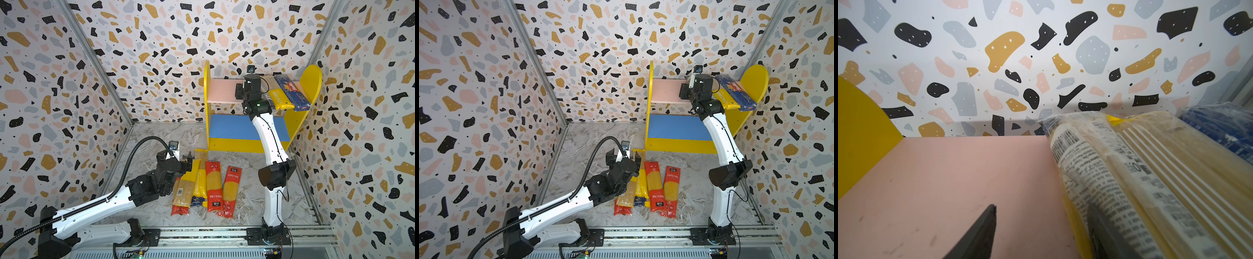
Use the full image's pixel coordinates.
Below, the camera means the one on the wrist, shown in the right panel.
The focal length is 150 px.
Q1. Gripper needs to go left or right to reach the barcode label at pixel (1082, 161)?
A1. Right.

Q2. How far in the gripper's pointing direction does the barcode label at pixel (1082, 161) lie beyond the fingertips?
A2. 2.8 cm.

